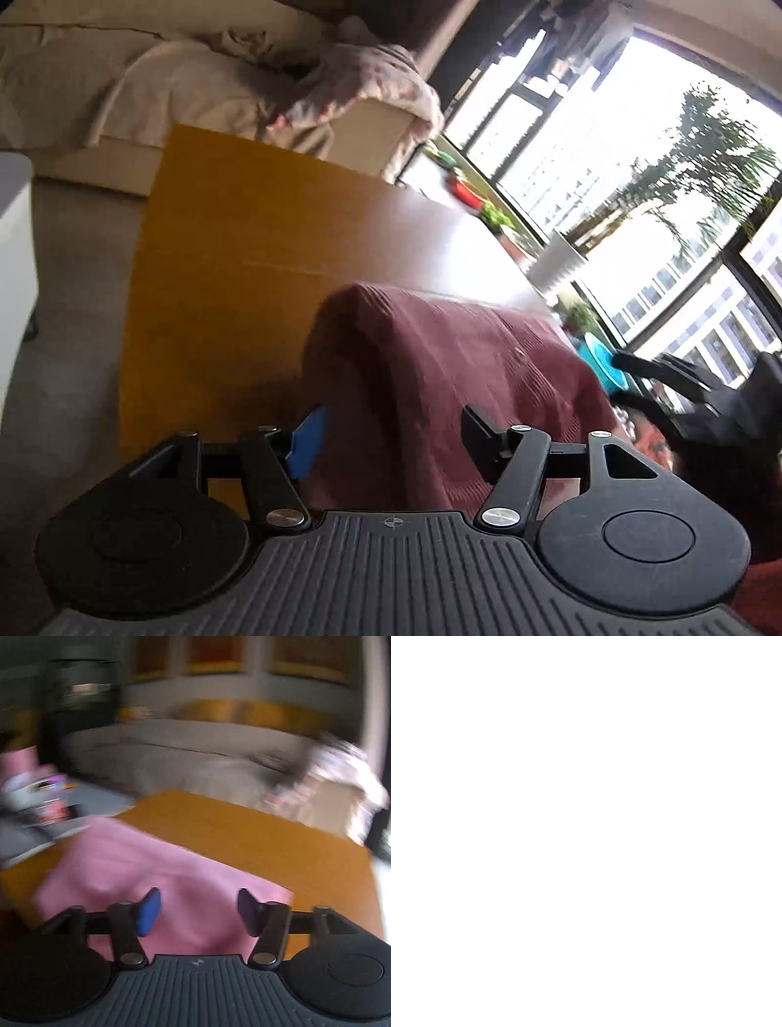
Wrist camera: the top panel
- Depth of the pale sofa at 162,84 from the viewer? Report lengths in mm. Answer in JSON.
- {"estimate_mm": 654}
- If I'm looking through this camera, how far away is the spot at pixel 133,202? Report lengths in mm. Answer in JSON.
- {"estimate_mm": 876}
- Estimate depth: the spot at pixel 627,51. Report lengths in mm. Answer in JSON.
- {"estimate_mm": 1587}
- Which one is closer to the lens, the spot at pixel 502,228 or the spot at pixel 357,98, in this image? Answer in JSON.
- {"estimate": "spot at pixel 357,98"}
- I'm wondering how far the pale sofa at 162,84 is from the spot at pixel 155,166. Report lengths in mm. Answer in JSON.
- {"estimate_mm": 246}
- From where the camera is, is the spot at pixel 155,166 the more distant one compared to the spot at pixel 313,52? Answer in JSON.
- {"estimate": false}
